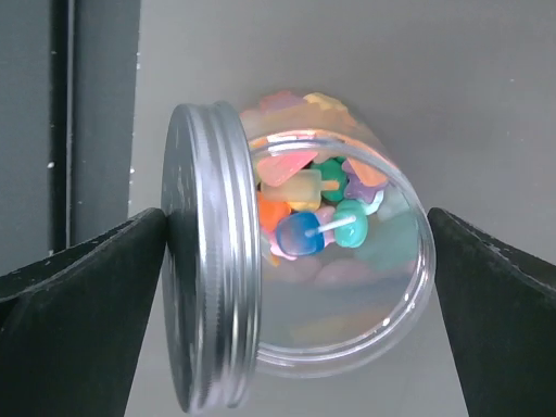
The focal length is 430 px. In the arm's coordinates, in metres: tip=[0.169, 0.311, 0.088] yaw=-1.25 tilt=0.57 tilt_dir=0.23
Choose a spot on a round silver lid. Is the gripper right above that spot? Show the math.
Round silver lid: pixel (212, 273)
Where the gripper would land: (292, 181)
Offset right in the image ≈ -0.022 m
Offset up in the image ≈ 0.008 m, ignoring height (the point only appears below the landing spot because of the viewpoint)
Image right, in the arm's axes = (cos(yaw), sin(yaw)) = (cos(-1.25), sin(-1.25)) = (0.315, -0.949)
Image up, in the arm's axes = (-sin(yaw), cos(yaw)) = (0.949, 0.315)
Move = offset right × image right + offset up × image up = -0.022 × (0.315, -0.949) + 0.008 × (0.949, 0.315) = (0.001, 0.023) m
New position = tip + move = (0.169, 0.311) + (0.001, 0.023) = (0.170, 0.334) m
Distance to move = √(0.001² + 0.023²) = 0.023 m
Lined up (within 0.02 m)? 0.023 ≥ 0.02, so no
